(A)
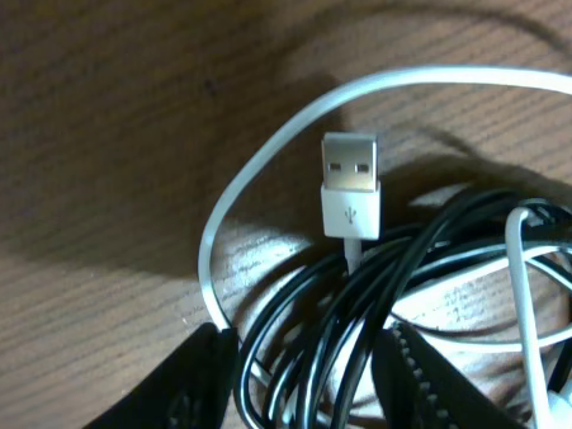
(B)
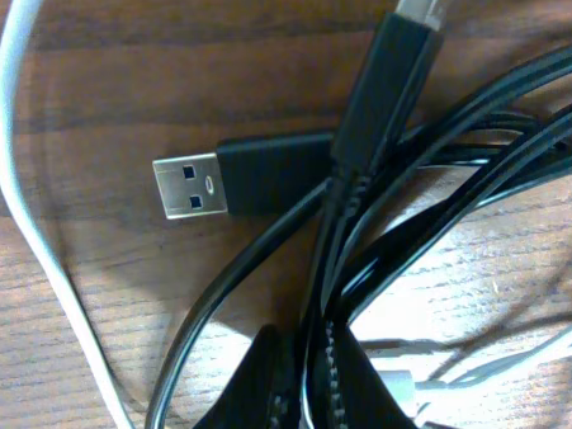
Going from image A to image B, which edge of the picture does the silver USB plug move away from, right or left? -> right
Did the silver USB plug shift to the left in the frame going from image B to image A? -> no
